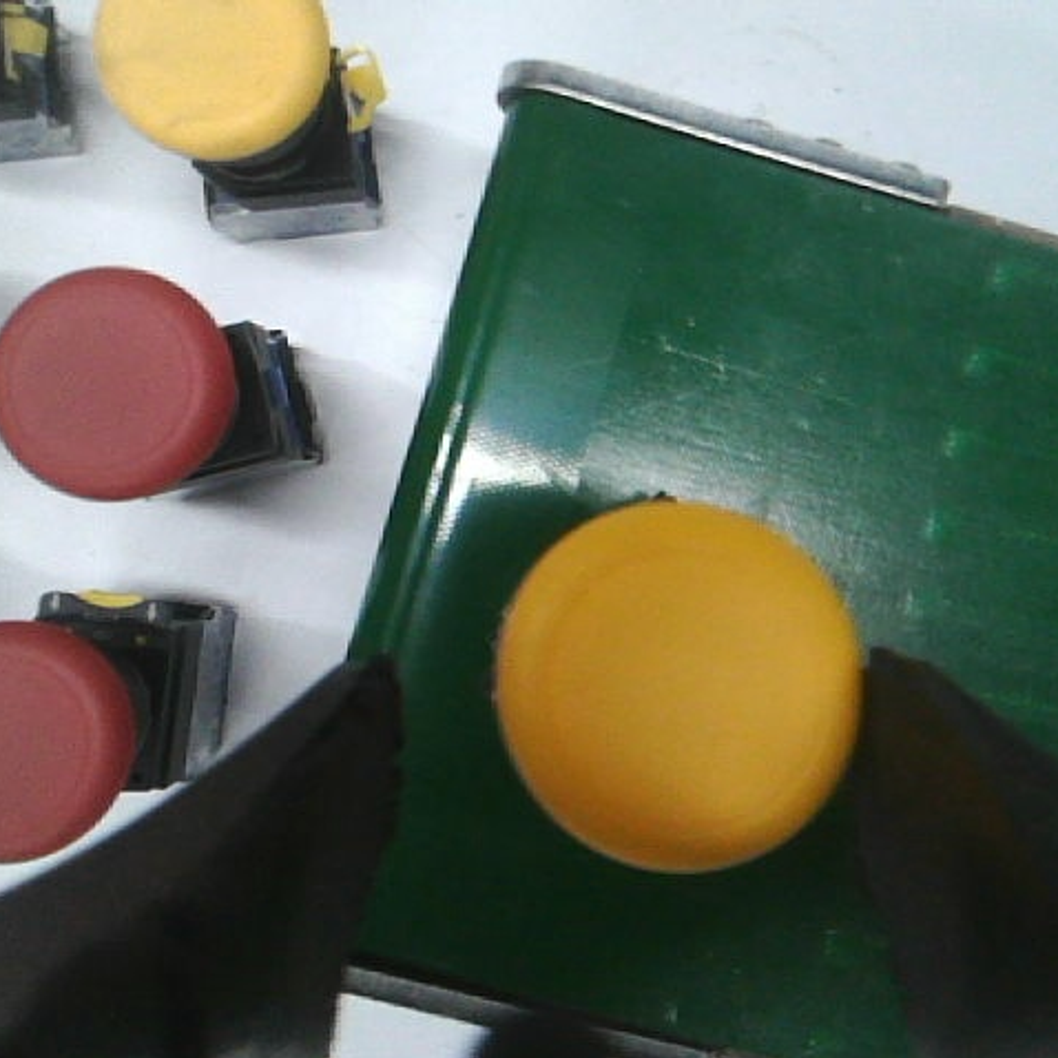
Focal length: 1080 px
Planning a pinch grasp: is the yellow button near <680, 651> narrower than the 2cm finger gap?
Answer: No.
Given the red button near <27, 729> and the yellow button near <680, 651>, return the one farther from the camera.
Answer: The red button.
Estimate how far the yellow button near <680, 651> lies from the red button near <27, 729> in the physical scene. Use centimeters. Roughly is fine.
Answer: Roughly 11cm.
